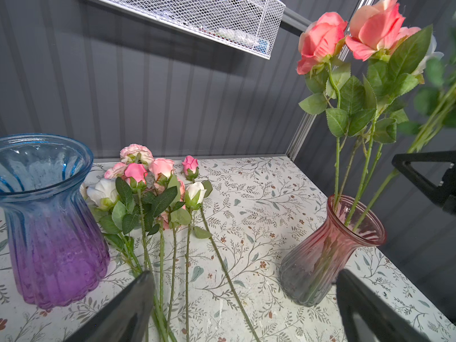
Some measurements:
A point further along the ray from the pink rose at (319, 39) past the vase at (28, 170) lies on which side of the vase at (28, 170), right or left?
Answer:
left
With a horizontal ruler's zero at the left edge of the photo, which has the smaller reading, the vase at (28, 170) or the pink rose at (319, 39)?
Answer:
the vase
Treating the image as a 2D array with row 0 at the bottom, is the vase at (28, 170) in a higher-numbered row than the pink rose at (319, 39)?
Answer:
no
